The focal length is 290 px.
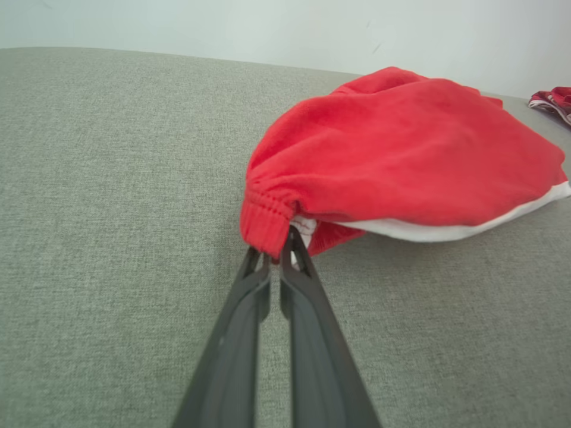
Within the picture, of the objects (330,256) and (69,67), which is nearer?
(330,256)

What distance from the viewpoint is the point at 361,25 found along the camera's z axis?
507mm

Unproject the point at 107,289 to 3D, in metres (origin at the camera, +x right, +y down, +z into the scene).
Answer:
(-0.088, 0.037, 0.139)

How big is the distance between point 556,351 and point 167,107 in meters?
0.317

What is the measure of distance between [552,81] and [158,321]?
923 mm

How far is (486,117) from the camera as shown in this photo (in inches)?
8.10

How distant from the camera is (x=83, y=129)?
202mm

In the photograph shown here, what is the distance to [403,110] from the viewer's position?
0.594ft

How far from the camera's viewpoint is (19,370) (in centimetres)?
11.5

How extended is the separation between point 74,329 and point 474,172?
232mm

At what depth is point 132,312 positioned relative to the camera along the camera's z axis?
136 mm

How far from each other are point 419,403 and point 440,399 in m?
0.012

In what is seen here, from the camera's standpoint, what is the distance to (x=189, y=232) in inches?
6.53

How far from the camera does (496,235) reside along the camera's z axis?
215mm

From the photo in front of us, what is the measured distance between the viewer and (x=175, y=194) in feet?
0.589

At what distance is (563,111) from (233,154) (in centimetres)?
46.8

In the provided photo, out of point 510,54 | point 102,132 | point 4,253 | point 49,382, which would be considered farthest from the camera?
point 510,54

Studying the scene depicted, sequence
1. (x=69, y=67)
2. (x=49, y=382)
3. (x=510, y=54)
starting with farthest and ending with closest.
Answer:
(x=510, y=54) > (x=69, y=67) > (x=49, y=382)

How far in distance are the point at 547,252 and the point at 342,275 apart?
6.57 inches

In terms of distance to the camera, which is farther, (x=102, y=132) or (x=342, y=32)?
(x=342, y=32)

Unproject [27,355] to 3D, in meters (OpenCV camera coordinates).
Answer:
(-0.111, 0.062, 0.118)

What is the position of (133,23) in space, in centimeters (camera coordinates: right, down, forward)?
(-24.0, -30.3, 43.3)

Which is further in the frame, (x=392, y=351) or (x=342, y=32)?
(x=342, y=32)
